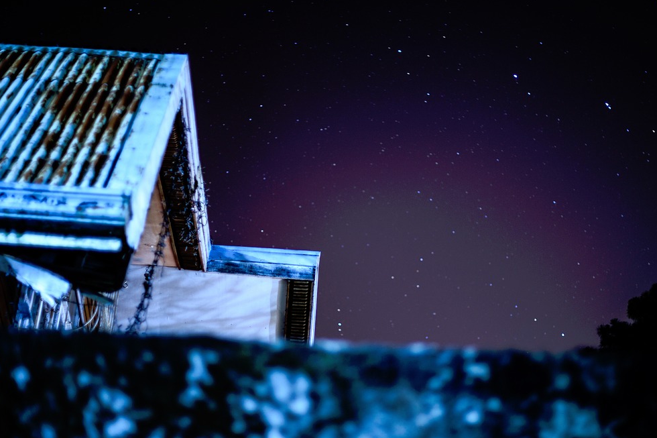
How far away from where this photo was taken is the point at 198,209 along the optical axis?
313 inches

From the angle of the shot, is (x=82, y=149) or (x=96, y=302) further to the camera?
(x=96, y=302)

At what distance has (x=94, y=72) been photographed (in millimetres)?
5696

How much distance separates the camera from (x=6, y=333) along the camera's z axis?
2.27ft

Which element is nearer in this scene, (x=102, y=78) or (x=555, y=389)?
(x=555, y=389)

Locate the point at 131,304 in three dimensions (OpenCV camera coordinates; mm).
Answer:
(-4280, 1887, 9900)

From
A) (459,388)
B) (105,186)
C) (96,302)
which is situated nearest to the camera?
(459,388)

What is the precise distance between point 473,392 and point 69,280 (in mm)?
4198

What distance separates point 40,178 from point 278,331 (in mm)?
6339

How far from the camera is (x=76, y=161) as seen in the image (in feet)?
13.8

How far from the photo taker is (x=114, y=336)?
63 cm

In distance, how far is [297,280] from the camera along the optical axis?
965cm

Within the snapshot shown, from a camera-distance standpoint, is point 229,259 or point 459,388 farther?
point 229,259

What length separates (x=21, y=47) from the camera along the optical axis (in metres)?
6.28

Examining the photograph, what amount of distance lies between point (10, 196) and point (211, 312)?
6.25 metres

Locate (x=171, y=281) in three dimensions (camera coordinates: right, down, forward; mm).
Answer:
(-3375, 1363, 9773)

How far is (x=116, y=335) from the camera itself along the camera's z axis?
24.2 inches

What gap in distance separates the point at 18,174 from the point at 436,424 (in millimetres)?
4518

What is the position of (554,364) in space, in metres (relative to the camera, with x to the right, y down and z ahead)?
(0.33, 0.21, 0.62)

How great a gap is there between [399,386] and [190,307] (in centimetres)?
970

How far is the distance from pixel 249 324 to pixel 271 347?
9.23 meters

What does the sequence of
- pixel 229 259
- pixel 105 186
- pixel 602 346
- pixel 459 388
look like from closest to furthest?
1. pixel 459 388
2. pixel 105 186
3. pixel 229 259
4. pixel 602 346

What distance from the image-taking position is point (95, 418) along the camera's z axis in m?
0.67
